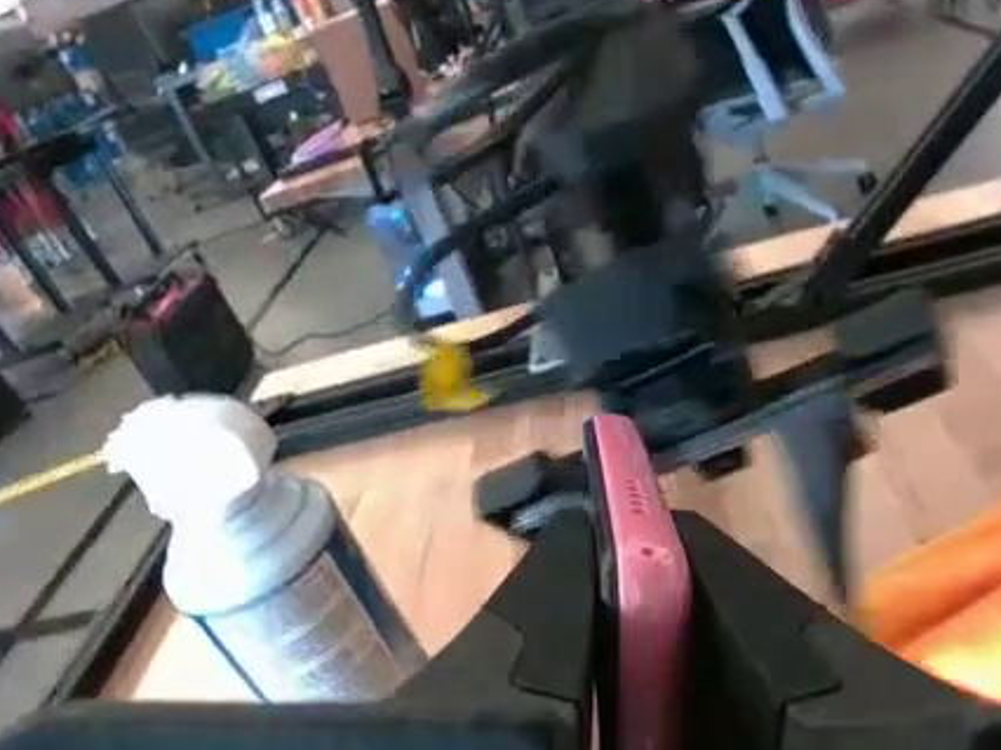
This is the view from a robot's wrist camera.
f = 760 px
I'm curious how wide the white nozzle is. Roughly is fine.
5 cm.
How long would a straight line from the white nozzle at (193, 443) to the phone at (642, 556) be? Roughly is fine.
21 cm.
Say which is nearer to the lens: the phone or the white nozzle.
The phone.
